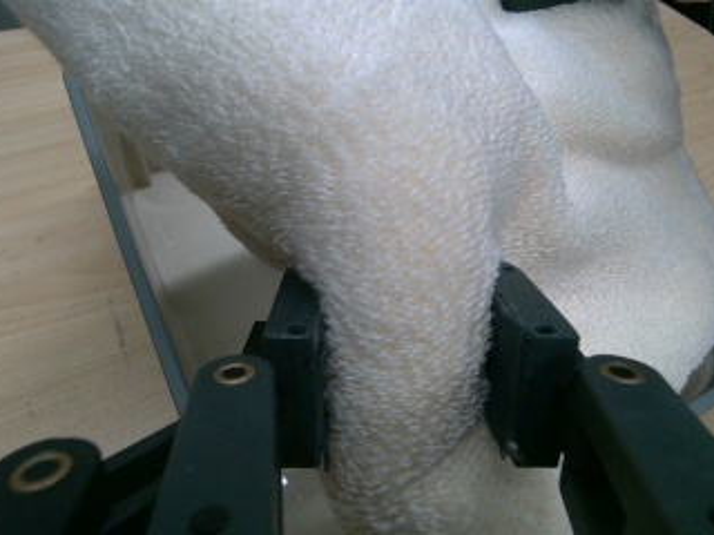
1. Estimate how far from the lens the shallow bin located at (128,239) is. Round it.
Approximately 17 centimetres.
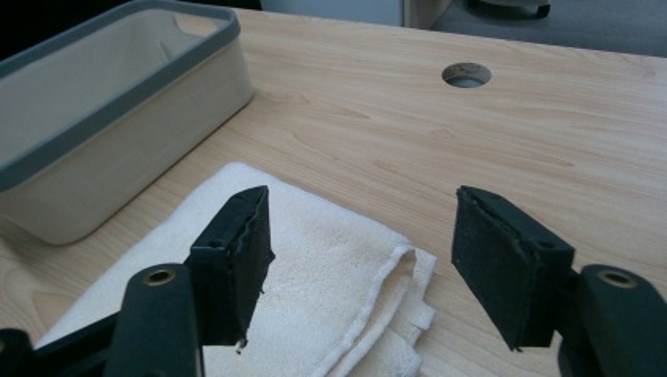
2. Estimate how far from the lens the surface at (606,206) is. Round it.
Approximately 23 centimetres.
